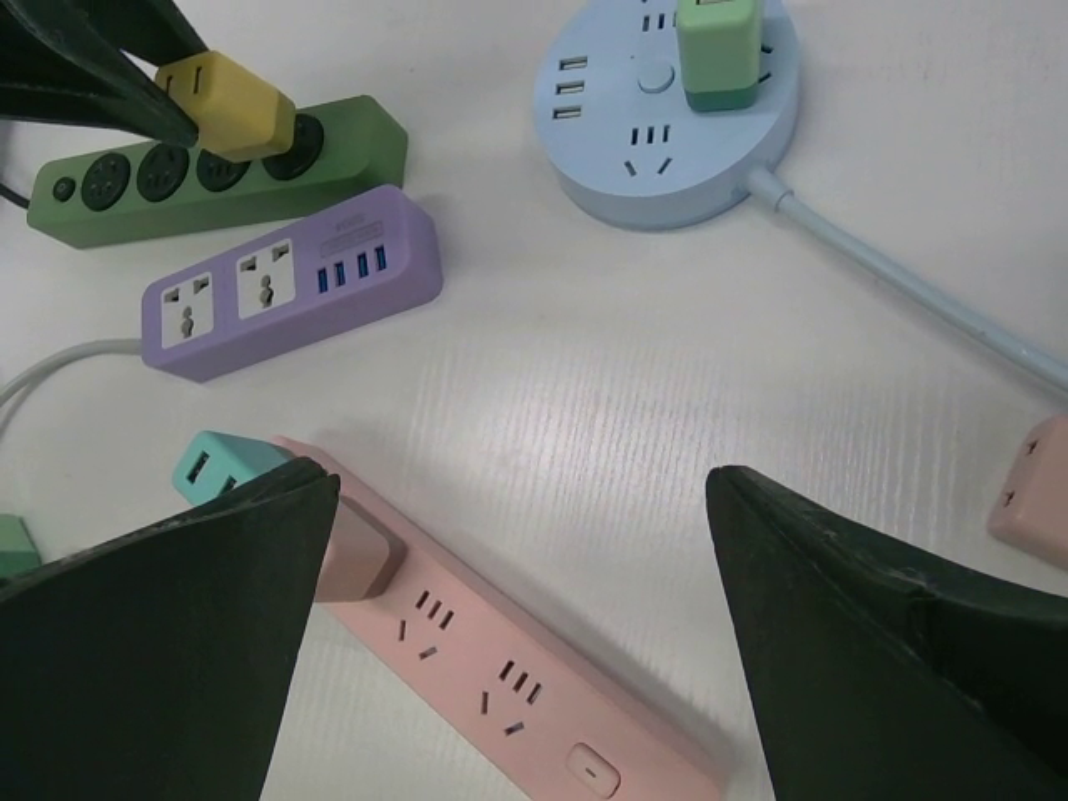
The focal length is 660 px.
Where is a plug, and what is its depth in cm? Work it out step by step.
Position in the image: (246, 120)
Edges: (201, 145), (248, 70)
Span in pixels = √((248 - 201)² + (145 - 70)²) = 89 px
Actual span ≈ 3.8 cm
Distance from the camera = focal length · actual span / span in pixels = 660 · 3.8 / 89 = 28.2 cm
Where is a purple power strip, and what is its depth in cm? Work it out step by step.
Position in the image: (354, 266)
Edges: (267, 234), (307, 344)
Span in pixels = √((307 - 267)² + (344 - 234)²) = 117 px
Actual span ≈ 5.6 cm
Distance from the camera = focal length · actual span / span in pixels = 660 · 5.6 / 117 = 31.6 cm
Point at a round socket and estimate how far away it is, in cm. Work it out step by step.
Position in the image: (105, 182)
Edges: (91, 209), (119, 154)
Span in pixels = √((119 - 91)² + (209 - 154)²) = 62 px
Actual span ≈ 3.6 cm
Distance from the camera = focal length · actual span / span in pixels = 660 · 3.6 / 62 = 38.3 cm
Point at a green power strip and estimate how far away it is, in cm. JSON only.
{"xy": [146, 191], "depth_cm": 35.8}
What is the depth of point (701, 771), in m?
0.204
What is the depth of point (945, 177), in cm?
24.3
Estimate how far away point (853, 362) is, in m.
0.240
